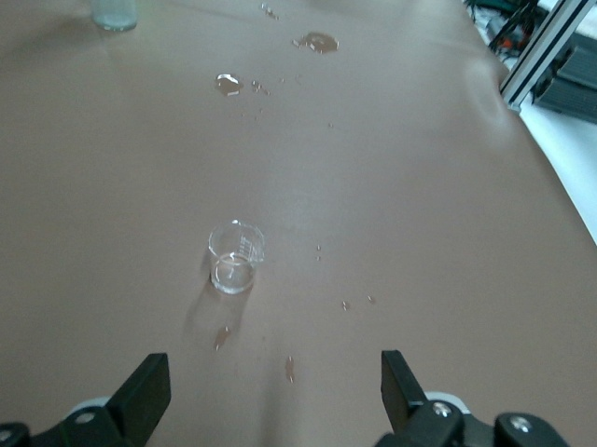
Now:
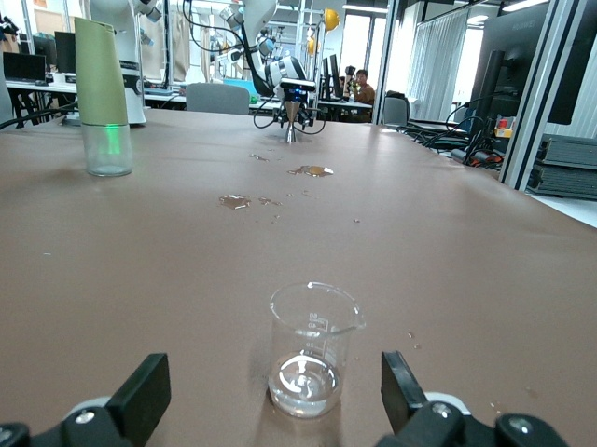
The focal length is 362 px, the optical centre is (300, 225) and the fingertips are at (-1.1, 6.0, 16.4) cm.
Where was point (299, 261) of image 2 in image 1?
[263, 173]
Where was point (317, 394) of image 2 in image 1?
[238, 282]
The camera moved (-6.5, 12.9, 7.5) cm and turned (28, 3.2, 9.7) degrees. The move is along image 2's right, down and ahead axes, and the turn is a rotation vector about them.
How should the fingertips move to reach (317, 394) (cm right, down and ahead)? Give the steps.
Same point in image 1: (238, 282)
Lens distortion: small
Without the rotation = (238, 282) rotated by (-28, -3.2, -9.7) degrees = (230, 514)
Disparity in y = 514 − 394 = 120 px
Pixels from centre = 514 − 225 = 289 px
Depth = (focal length × move down − pixels from centre × move ahead) / disparity = (362 × 12.9 − 289 × 7.5) / 120 = (4669.8 − 2167.5) / 120 = 2502.3 / 120 = 20.9 cm
Right of the camera = (x − centre x) × depth / focal length = (317 − 300) × 20.9 / 362 = 1.0 cm
Down from the camera = (y − centre y) × depth / focal length = (394 − 225) × 20.9 / 362 = 9.8 cm
Offset = (right, down, depth) − fingertips = (1.0, 9.8, 20.9) − (-1.1, 6.0, 16.4) = (2.1, 3.8, 4.5) cm
Between the fingers? no
